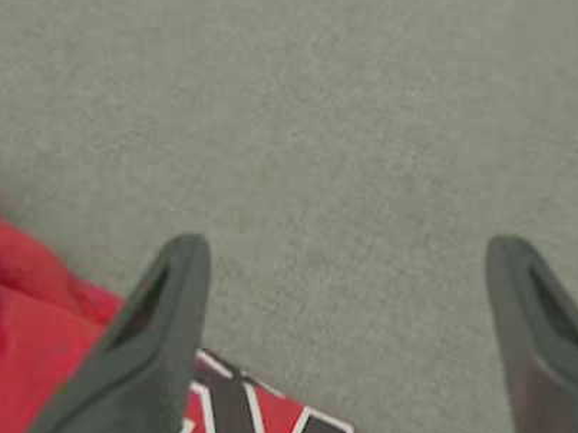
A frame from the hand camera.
(1) The surface at (126,172) — depth?
a) 0.141 meters b) 0.303 meters
Solution: b
(2) nearer the camera? the surface at (380,95) or the surface at (468,303)
a) the surface at (380,95) b) the surface at (468,303)
Solution: b
(3) Between the surface at (152,62) and the surface at (518,93), how far is it?
a) 0.172 meters b) 0.099 meters
Solution: a
(4) Depth reading at the surface at (438,10)?
a) 0.491 meters b) 0.350 meters c) 0.178 meters d) 0.249 meters
Solution: b
(5) how far is it the surface at (438,10) to the surface at (126,172)
a) 0.018 meters b) 0.174 meters c) 0.038 meters d) 0.081 meters
Solution: b
(6) The surface at (336,280) — depth?
a) 0.268 meters b) 0.467 meters c) 1.416 meters d) 0.813 meters
Solution: a
